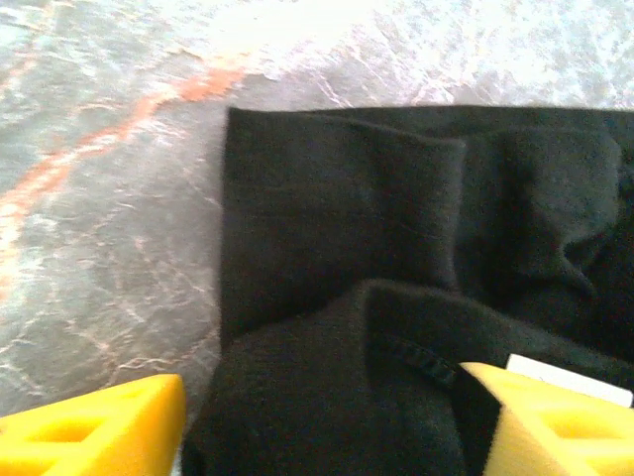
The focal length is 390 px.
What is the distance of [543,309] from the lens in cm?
10.5

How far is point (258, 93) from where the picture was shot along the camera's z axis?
0.101 meters

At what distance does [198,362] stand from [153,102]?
0.064 meters

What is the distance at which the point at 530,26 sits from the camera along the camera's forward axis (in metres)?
0.135

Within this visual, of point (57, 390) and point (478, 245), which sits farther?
point (478, 245)

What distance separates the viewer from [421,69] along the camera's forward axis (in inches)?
4.68

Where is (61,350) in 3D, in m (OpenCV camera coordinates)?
(-0.056, 0.025, 0.087)

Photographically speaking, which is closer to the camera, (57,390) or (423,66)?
(57,390)

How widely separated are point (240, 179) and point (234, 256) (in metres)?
0.019

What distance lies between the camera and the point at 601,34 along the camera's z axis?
0.148 m

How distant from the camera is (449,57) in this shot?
123 mm

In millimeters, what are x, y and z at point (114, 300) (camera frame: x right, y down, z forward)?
(-46, 14, 90)

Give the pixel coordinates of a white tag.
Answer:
(570, 381)

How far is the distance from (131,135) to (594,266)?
0.419 feet

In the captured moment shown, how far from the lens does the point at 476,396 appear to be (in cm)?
7.8

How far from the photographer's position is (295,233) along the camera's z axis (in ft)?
0.306

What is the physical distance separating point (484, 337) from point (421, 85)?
0.076m

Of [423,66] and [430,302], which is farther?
[423,66]
